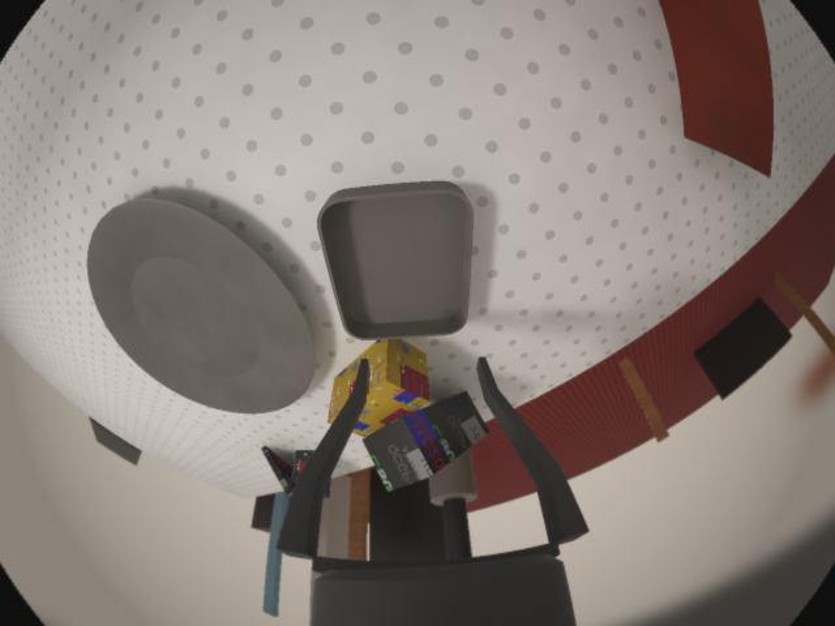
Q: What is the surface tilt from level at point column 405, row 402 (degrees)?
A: 0°
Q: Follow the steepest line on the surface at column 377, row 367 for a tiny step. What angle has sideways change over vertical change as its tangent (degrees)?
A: 0°
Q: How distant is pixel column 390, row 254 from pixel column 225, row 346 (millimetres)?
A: 167 mm
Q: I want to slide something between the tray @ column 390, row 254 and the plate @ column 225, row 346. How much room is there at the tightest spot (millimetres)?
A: 25 mm
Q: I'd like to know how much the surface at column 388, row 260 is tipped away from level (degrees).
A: 0°
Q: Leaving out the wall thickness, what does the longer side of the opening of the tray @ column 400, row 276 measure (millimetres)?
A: 96 mm
